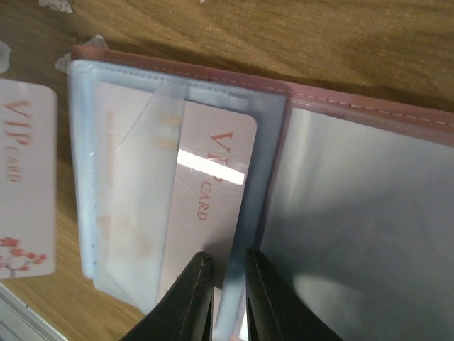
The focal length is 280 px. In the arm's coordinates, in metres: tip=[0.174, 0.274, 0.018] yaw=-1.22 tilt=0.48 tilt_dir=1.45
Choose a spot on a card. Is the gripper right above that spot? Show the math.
Card: at (27, 104)
Where the gripper would land: (229, 267)
Offset right in the image ≈ -0.061 m
Offset up in the image ≈ 0.055 m
Image right, in the arm's axes = (cos(yaw), sin(yaw)) = (cos(-1.22), sin(-1.22)) = (0.344, -0.939)
Image up, in the arm's axes = (-sin(yaw), cos(yaw)) = (0.939, 0.344)
Move = offset right * image right + offset up * image up = -0.061 * (0.344, -0.939) + 0.055 * (0.939, 0.344) = (0.031, 0.076) m
Target = tip + move = (0.174, 0.274) + (0.031, 0.076) = (0.205, 0.350) m
Distance to move = sqrt(0.031^2 + 0.076^2) = 0.082 m
Lined up (within 0.02 m)? 0.082 >= 0.02, so no
